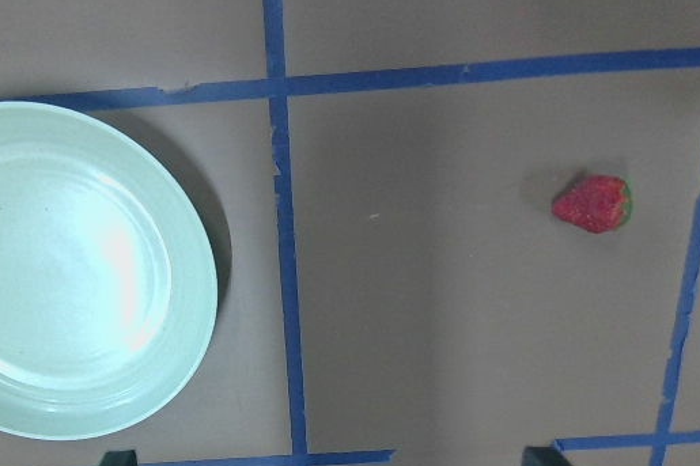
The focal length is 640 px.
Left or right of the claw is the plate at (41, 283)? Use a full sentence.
In the photo, the plate is found to the left of the gripper.

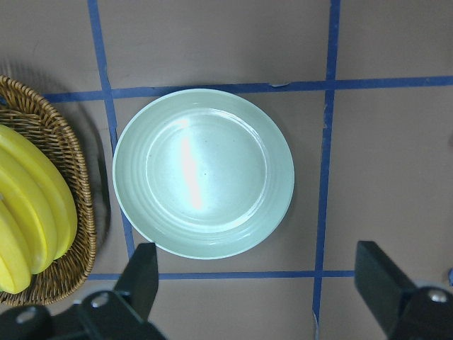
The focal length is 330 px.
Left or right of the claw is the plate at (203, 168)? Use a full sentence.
In the photo, the plate is found to the left of the gripper.

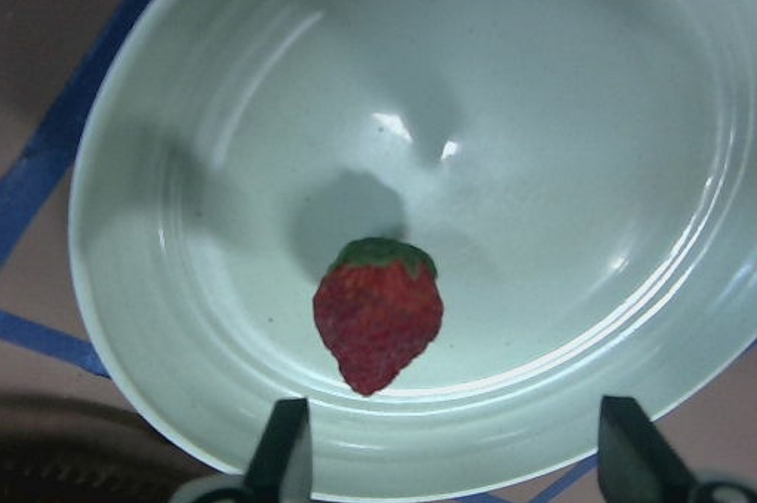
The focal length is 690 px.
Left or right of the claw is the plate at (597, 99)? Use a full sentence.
In the photo, the plate is found to the right of the gripper.

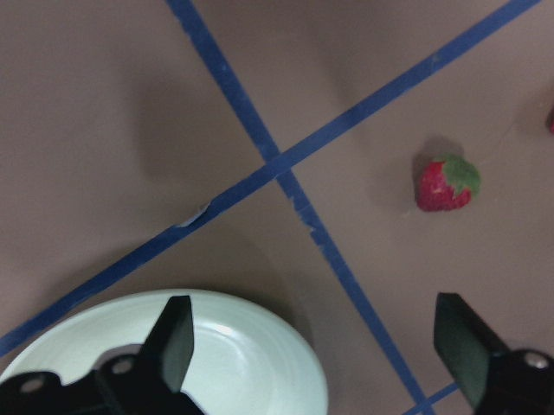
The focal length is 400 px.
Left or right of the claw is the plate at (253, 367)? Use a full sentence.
In the photo, the plate is found to the left of the gripper.

